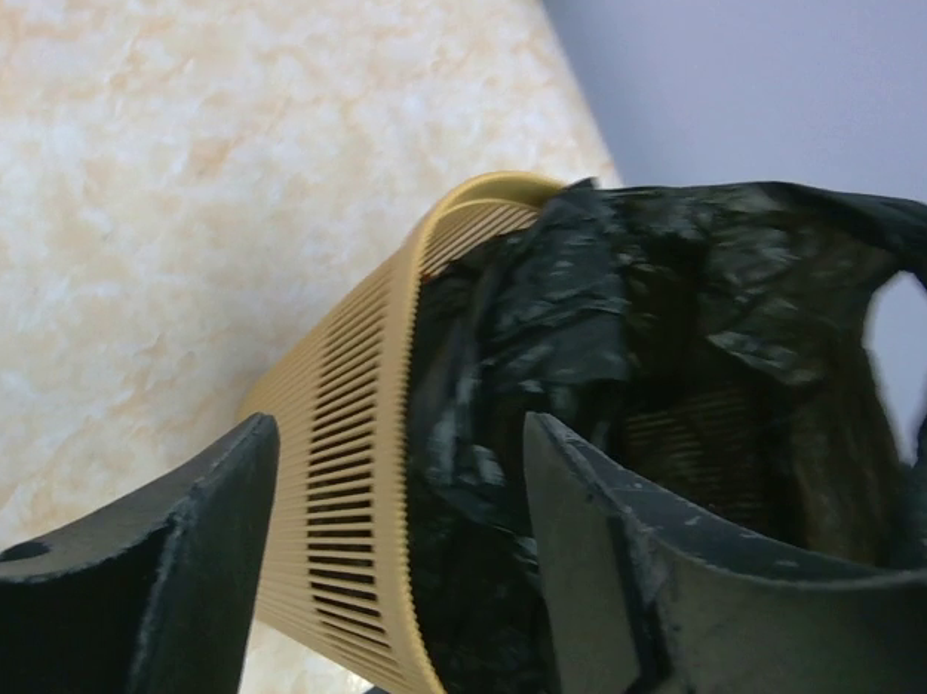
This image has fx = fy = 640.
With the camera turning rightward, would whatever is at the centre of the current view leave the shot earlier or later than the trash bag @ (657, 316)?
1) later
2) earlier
2)
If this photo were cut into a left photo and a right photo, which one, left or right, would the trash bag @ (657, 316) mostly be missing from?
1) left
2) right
1)
